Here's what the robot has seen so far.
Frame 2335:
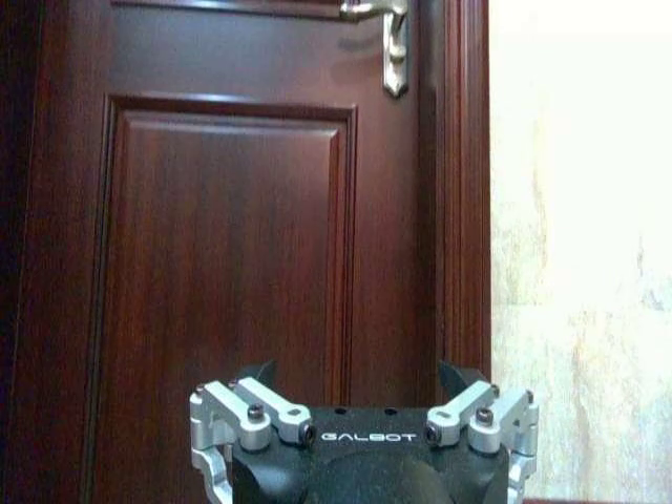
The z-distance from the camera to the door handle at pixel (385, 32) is 60.5 cm.
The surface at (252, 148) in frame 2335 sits 58.5 cm from the camera.
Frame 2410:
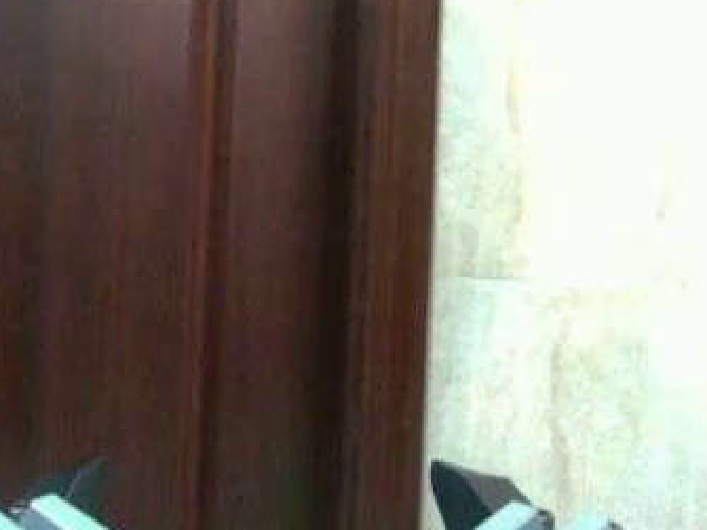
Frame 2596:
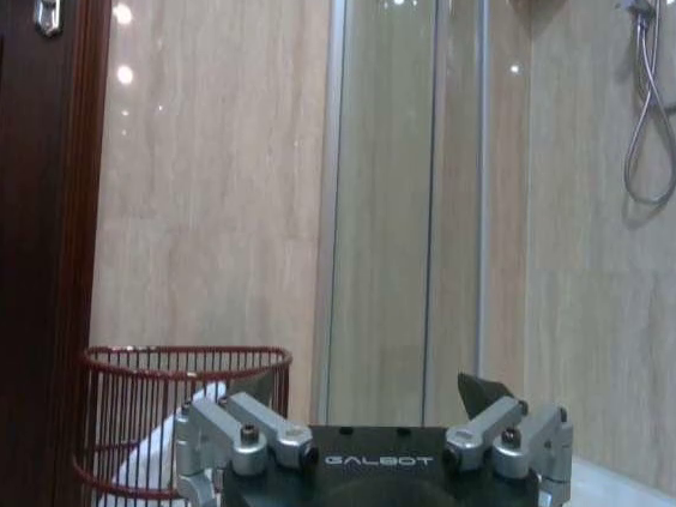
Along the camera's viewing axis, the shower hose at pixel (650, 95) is 107.2 cm out.
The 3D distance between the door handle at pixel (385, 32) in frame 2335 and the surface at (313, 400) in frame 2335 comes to 49.4 cm.
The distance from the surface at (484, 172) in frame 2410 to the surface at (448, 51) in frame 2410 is 9.1 cm.
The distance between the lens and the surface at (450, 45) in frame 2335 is 50.8 cm.
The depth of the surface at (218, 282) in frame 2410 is 71.3 cm.
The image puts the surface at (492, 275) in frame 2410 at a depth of 68.0 cm.
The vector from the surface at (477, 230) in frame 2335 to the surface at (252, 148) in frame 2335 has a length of 37.6 cm.
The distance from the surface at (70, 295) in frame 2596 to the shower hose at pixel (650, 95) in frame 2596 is 147.0 cm.
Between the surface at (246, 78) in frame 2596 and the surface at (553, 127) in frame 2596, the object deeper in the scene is the surface at (553, 127) in frame 2596.
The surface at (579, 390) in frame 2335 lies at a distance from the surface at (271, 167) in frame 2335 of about 53.3 cm.
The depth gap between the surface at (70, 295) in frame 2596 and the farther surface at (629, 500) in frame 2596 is 26.2 cm.
